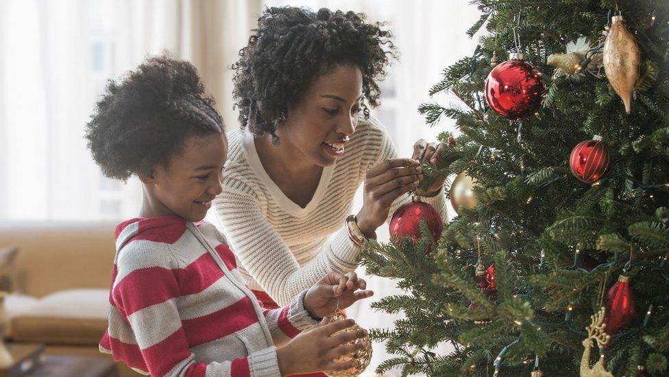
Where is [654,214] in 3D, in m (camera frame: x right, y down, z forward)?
(0.38, 0.03, 0.82)

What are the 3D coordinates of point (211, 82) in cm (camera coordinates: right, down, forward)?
(-54, -46, 298)

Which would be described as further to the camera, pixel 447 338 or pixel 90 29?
pixel 90 29

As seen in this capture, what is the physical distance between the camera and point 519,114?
0.87 m

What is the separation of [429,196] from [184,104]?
1.42 feet

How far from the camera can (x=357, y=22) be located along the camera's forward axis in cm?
132

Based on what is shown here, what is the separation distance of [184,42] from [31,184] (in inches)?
38.8

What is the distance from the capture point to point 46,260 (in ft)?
9.41

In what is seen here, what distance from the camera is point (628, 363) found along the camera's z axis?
2.49 ft

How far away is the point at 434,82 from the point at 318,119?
1.70m

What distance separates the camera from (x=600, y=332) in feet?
2.47

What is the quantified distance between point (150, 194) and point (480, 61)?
55 cm

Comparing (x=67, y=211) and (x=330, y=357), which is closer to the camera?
(x=330, y=357)

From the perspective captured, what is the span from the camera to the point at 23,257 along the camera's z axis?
2.87 m

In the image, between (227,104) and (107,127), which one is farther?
(227,104)

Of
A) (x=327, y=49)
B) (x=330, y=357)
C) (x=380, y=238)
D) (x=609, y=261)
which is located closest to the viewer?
(x=609, y=261)

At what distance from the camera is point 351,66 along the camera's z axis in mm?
1252

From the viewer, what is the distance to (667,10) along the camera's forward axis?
0.76m

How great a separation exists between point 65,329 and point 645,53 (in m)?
2.50

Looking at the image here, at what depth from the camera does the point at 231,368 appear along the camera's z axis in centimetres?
97

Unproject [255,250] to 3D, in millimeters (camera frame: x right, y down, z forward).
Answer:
(-156, 123, 1339)

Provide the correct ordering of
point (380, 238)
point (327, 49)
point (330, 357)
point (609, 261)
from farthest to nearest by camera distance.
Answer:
point (380, 238)
point (327, 49)
point (330, 357)
point (609, 261)

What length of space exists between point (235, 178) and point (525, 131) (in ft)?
2.04
